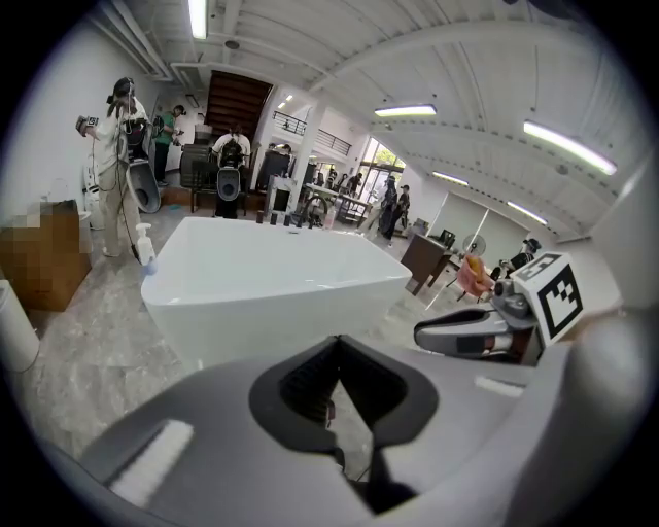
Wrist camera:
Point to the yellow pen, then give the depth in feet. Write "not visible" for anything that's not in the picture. not visible
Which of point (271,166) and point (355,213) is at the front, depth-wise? Point (271,166)
